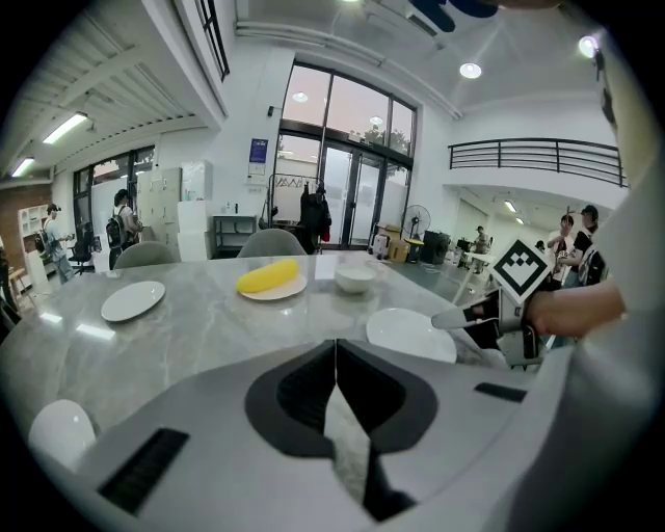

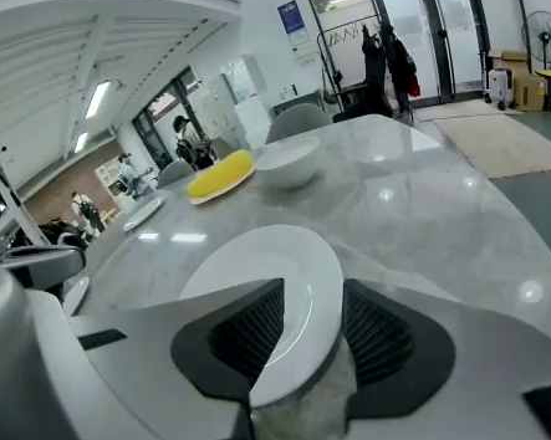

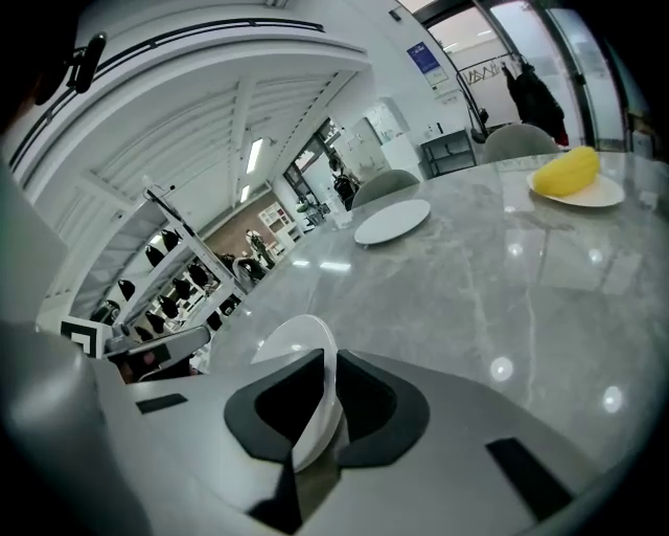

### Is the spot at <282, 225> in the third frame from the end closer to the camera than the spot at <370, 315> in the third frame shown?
No.

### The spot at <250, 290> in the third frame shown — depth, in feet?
3.8

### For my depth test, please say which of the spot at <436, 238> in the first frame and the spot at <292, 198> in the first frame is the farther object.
spot at <436, 238> in the first frame

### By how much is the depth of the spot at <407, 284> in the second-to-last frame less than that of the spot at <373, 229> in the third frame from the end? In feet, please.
12.8

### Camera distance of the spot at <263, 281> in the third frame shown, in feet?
1.8

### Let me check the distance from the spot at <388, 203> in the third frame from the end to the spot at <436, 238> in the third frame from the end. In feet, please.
5.3

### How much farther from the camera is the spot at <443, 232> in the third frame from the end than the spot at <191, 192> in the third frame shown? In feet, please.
7.2

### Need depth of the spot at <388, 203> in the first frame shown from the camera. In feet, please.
13.1

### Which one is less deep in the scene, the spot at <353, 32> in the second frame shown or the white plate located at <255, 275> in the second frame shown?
white plate located at <255, 275> in the second frame shown

